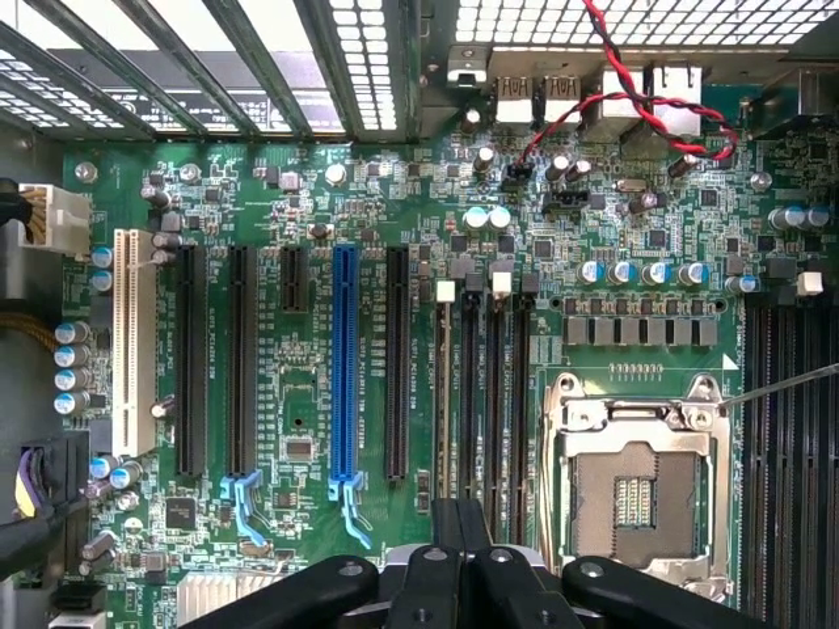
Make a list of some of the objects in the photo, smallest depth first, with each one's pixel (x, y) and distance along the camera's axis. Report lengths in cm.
- white PCI slot: [134, 287], 19.4 cm
- cylindrical capacitor: [560, 164], 19.6 cm
- cylindrical capacitor: [581, 168], 19.6 cm
- cylindrical capacitor: [484, 157], 19.7 cm
- cylindrical capacitor: [684, 164], 19.8 cm
- black PCIe slot: [397, 307], 19.9 cm
- cylindrical capacitor: [66, 402], 19.9 cm
- black PCIe slot: [240, 455], 19.9 cm
- cylindrical capacitor: [589, 273], 20.0 cm
- cylindrical capacitor: [75, 355], 20.0 cm
- cylindrical capacitor: [622, 271], 20.0 cm
- black RAM slot: [294, 258], 20.0 cm
- cylindrical capacitor: [694, 273], 20.0 cm
- cylindrical capacitor: [657, 273], 20.0 cm
- cylindrical capacitor: [129, 473], 20.1 cm
- cylindrical capacitor: [784, 218], 20.1 cm
- cylindrical capacitor: [76, 332], 20.1 cm
- black PCIe slot: [190, 329], 20.2 cm
- cylindrical capacitor: [101, 543], 20.3 cm
- cylindrical capacitor: [80, 378], 20.3 cm

